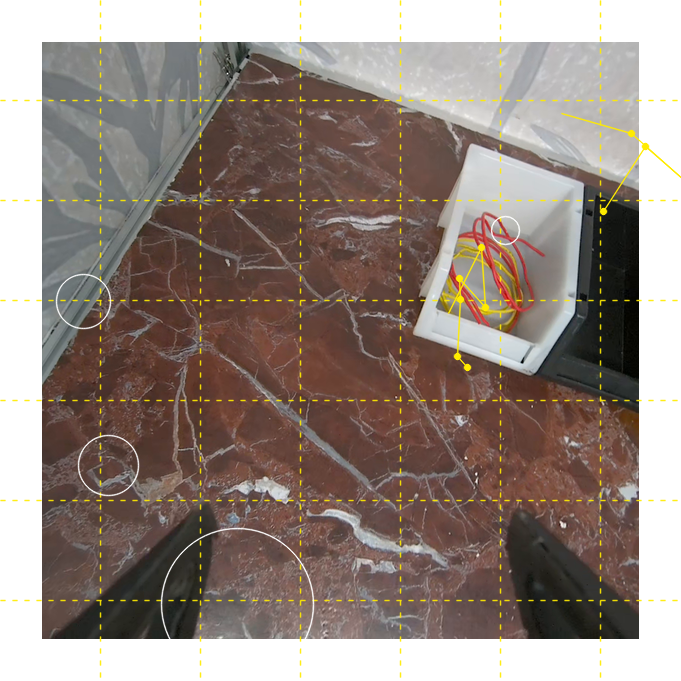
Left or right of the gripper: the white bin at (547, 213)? right
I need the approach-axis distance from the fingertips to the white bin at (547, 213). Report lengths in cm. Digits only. 31.8
